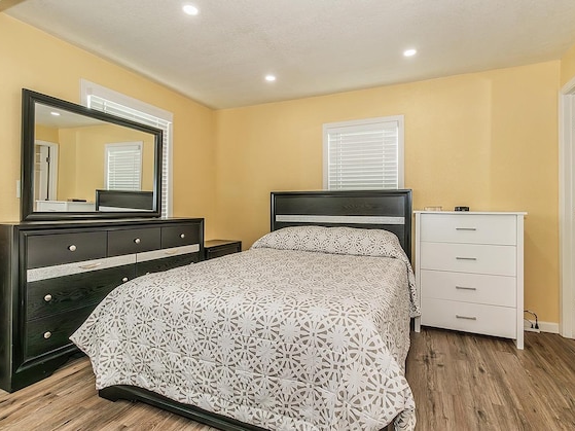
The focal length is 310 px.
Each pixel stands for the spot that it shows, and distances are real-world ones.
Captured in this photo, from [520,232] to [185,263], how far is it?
302 centimetres

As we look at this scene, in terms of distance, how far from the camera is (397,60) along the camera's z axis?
2.72 m

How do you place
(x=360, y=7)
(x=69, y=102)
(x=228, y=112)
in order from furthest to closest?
1. (x=228, y=112)
2. (x=69, y=102)
3. (x=360, y=7)

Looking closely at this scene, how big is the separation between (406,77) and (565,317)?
2619 millimetres

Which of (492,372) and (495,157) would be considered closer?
(492,372)

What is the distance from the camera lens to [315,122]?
3.69m

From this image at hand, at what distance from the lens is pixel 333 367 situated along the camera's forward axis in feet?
4.04

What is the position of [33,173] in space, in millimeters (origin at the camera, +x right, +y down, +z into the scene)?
(-1854, -309, 2348)

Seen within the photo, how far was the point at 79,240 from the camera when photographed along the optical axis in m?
2.24

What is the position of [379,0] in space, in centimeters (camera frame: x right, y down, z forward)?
(58, -136, 194)

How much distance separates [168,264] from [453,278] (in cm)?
260

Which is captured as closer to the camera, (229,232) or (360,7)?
(360,7)

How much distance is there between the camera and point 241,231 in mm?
4168

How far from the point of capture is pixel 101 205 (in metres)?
2.87

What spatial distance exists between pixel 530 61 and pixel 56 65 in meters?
4.02

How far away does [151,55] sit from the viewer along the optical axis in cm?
274

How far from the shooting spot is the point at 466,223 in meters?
2.66

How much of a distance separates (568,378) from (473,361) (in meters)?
0.54

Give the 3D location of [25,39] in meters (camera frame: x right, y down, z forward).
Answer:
(-1.90, -1.28, 2.33)

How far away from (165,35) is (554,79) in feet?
11.0

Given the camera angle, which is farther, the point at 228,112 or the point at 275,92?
the point at 228,112

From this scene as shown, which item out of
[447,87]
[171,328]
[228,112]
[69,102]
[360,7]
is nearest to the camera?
[171,328]

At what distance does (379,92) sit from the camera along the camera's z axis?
336cm
